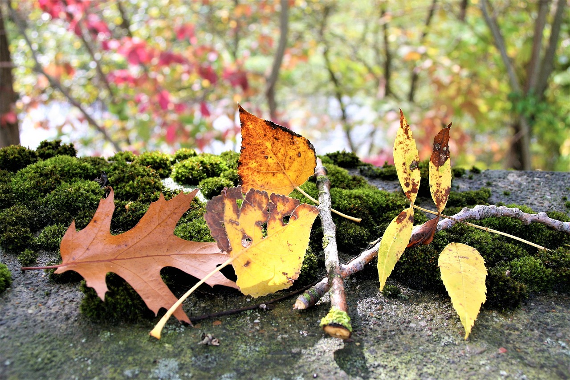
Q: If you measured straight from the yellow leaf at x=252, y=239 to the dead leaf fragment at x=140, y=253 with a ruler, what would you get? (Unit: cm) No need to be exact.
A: 7 cm.
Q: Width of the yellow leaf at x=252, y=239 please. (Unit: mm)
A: 68 mm.
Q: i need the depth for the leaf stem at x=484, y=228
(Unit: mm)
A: 373 mm.
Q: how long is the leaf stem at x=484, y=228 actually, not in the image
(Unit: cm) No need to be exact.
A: 10 cm.
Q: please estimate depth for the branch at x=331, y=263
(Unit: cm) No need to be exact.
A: 35 cm.
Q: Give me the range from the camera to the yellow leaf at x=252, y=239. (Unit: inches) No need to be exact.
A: 13 in.
